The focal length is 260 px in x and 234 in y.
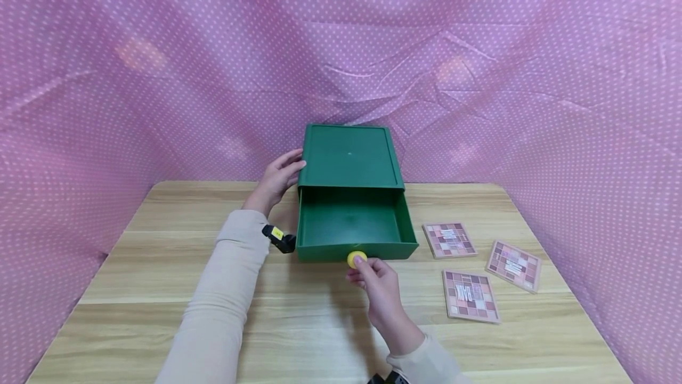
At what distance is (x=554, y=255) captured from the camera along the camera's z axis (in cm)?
64.8

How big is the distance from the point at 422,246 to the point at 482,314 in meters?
0.19

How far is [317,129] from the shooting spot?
543 millimetres

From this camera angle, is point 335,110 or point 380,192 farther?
point 335,110

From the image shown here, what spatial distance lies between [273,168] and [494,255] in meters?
0.54

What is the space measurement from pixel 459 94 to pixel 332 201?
1.265 ft

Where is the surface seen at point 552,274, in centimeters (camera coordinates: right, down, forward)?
(47.0, 20.5, 58.0)

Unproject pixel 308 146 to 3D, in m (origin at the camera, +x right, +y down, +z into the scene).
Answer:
(-0.074, -0.101, 0.505)

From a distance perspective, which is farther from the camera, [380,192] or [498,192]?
[498,192]

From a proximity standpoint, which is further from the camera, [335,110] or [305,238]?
[335,110]

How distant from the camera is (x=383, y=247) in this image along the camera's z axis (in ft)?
1.32

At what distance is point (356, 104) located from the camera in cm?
54.6

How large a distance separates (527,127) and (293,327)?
71.9cm

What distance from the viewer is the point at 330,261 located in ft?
1.91

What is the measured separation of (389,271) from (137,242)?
56.6 cm

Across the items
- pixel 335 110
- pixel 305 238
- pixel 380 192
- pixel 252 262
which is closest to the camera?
pixel 252 262

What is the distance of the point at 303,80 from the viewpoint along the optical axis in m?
0.52

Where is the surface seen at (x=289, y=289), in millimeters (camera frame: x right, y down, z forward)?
(-116, 220, 524)

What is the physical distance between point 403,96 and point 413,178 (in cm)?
28.4

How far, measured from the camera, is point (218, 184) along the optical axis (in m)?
0.72

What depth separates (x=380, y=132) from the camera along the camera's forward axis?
1.829ft

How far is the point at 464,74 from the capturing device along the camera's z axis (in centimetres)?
53.5

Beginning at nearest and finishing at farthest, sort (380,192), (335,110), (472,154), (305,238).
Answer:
1. (305,238)
2. (380,192)
3. (335,110)
4. (472,154)
